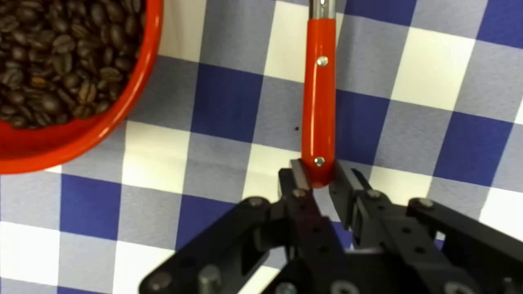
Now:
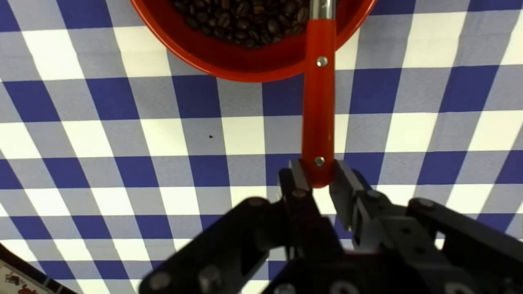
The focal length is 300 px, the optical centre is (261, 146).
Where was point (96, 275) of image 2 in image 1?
out of view
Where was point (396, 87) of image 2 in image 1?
hidden
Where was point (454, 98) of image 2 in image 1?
hidden
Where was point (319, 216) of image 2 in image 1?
on the gripper
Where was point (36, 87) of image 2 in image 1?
out of view
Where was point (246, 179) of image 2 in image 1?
out of view
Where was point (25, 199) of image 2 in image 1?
out of view
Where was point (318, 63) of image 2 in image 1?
moved
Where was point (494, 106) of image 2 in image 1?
hidden
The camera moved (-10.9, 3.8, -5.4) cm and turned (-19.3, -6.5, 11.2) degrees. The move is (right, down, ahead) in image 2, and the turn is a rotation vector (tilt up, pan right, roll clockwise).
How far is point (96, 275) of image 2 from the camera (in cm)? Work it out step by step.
Same point in image 1: out of view, so can't triangulate
Depth by eye ≈ 43.5 cm
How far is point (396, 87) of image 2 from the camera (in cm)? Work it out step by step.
Same point in image 1: hidden, so can't triangulate
Depth by eye ≈ 26.5 cm
